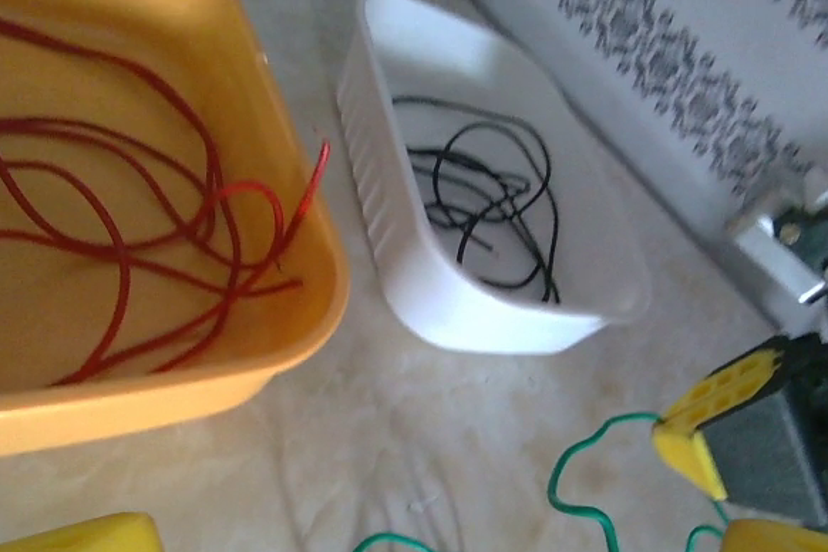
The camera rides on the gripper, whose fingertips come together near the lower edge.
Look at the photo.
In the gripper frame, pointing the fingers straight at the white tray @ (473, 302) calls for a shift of 1.6cm to the right and 2.5cm down.
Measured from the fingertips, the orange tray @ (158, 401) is 11.5cm away.
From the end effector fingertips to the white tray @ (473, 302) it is 17.2cm.
